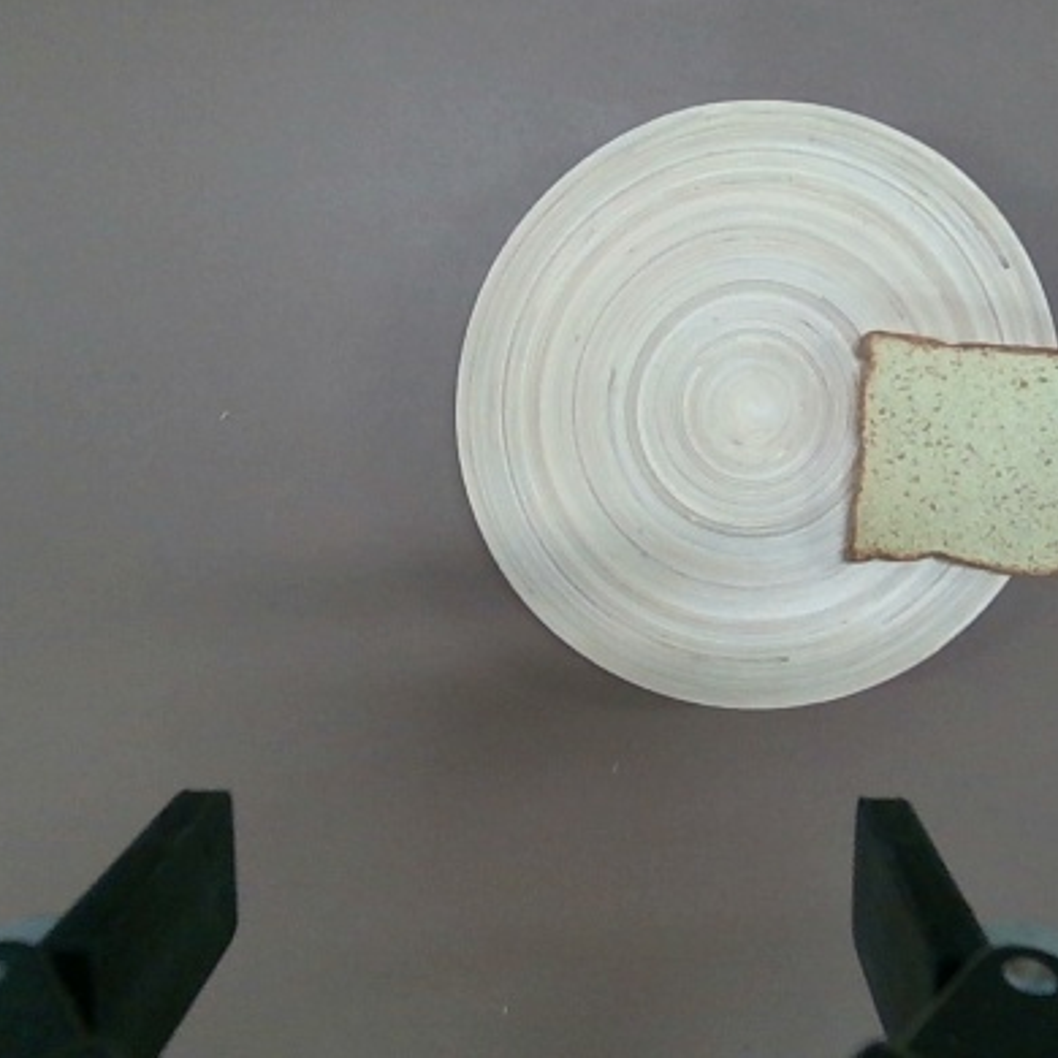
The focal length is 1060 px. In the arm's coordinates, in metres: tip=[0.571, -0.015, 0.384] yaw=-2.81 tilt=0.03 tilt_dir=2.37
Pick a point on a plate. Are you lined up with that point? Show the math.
Plate: pixel (701, 543)
Where the gripper would land: (587, 458)
Error right in the picture ≈ 0.057 m
Error up in the picture ≈ -0.046 m
Picture right, in the arm's axes = (cos(yaw), sin(yaw)) = (cos(-2.81), sin(-2.81)) = (-0.946, -0.326)
Picture up, in the arm's axes = (-sin(yaw), cos(yaw)) = (0.326, -0.946)
Move = error right · picture right + error up · picture up = 0.057 · (-0.946, -0.326) + (-0.046) · (0.326, -0.946) = (-0.069, 0.025) m
Goal = tip + move = (0.571, -0.015) + (-0.069, 0.025) = (0.502, 0.010) m
Distance to move = √((-0.069)² + 0.025²) = 0.073 m
Lined up (within 0.02 m)? 0.073 ≥ 0.02, so no
